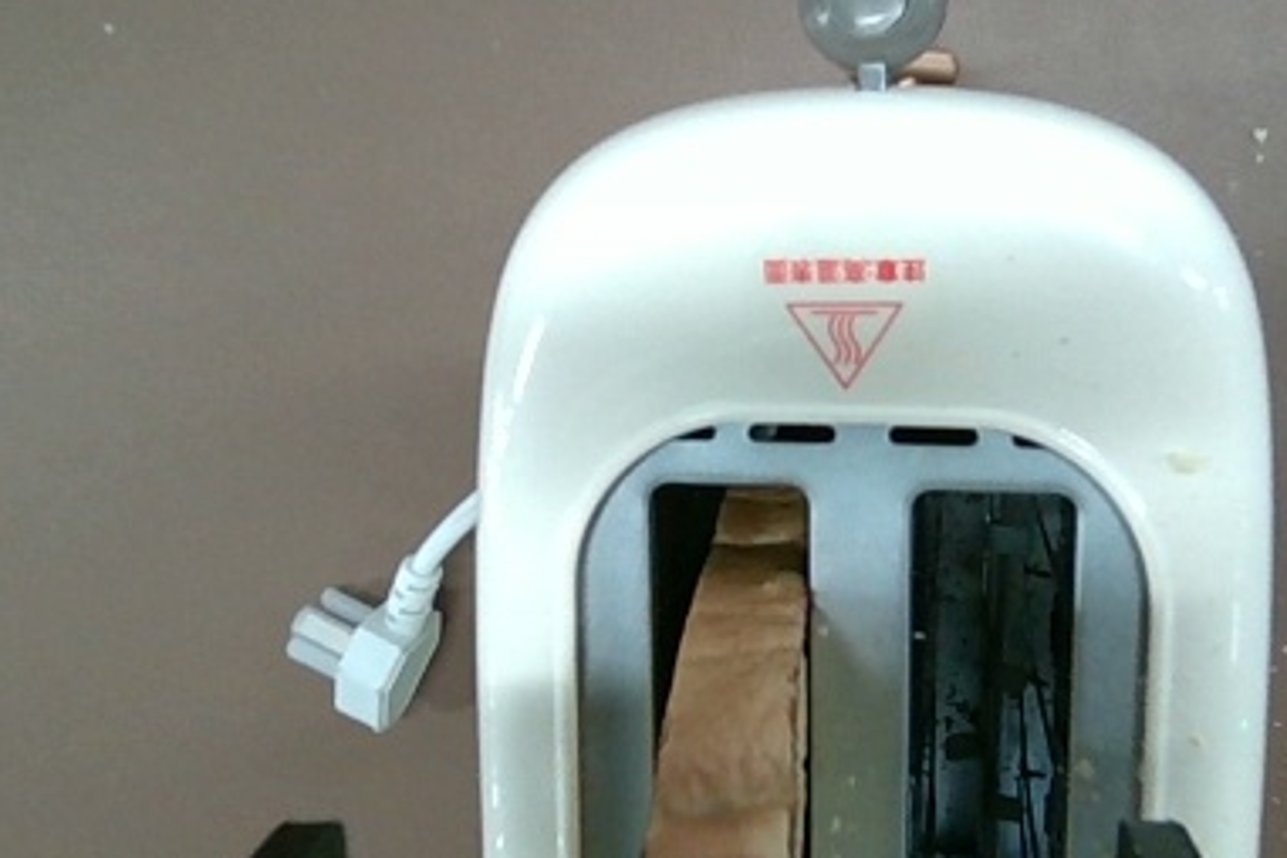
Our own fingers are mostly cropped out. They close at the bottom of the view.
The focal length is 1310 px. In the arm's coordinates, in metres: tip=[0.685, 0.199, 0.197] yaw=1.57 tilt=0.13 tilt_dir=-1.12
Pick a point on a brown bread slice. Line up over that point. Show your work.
Brown bread slice: at (731, 832)
Going straight down, the gripper lands at: (736, 851)
Offset right in the picture ≈ 0.000 m
Offset up in the picture ≈ 0.005 m
Picture right, in the arm's axes = (cos(yaw), sin(yaw)) = (cos(1.57), sin(1.57)) = (0.001, 1.000)
Picture up, in the arm's axes = (-sin(yaw), cos(yaw)) = (-1.000, 0.001)
Move = offset right × picture right + offset up × picture up = 0.000 × (0.001, 1.000) + 0.005 × (-1.000, 0.001) = (-0.005, 0.000) m
Target = tip + move = (0.685, 0.199) + (-0.005, 0.000) = (0.680, 0.199) m
Length of the move = √((-0.005)² + 0.000²) = 0.005 m
Lined up already (within 0.02 m)? 0.005 < 0.02, so yes
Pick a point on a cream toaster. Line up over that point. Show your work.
Cream toaster: at (869, 545)
Going straight down, the gripper lands at: (736, 851)
Offset right in the picture ≈ 0.013 m
Offset up in the picture ≈ 0.026 m
Picture right, in the arm's axes = (cos(yaw), sin(yaw)) = (cos(1.57), sin(1.57)) = (0.001, 1.000)
Picture up, in the arm's axes = (-sin(yaw), cos(yaw)) = (-1.000, 0.001)
Move = offset right × picture right + offset up × picture up = 0.013 × (0.001, 1.000) + 0.026 × (-1.000, 0.001) = (-0.026, 0.013) m
Target = tip + move = (0.685, 0.199) + (-0.026, 0.013) = (0.659, 0.212) m
Length of the move = √((-0.026)² + 0.013²) = 0.029 m
Lined up already (within 0.02 m)? 0.029 ≥ 0.02, so no
